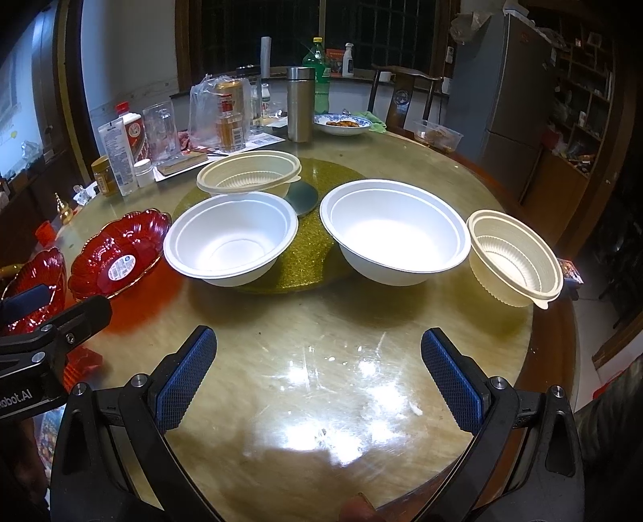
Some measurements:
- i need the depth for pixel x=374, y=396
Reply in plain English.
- The z-distance from the camera to pixel x=374, y=396 is 19.0 centimeters.
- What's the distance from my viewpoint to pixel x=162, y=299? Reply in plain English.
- Seen from the camera, pixel x=162, y=299 lies at a depth of 24.9 centimeters.
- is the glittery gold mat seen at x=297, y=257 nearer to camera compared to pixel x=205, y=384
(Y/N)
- N.
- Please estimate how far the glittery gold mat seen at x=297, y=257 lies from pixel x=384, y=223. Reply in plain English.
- A straight line from the glittery gold mat seen at x=297, y=257 to pixel x=384, y=223 would be 11.0 centimeters long.
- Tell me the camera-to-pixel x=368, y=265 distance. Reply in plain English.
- The camera is separated from pixel x=368, y=265 by 19.6 centimeters.
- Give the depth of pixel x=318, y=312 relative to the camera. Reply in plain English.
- Along the camera's viewing axis, pixel x=318, y=312 is 25.1 centimeters out.
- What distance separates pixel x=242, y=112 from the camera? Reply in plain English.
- Looking through the camera, pixel x=242, y=112 is about 46.4 centimeters away.
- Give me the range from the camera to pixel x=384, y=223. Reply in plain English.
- The camera is separated from pixel x=384, y=223 by 28.7 centimeters.
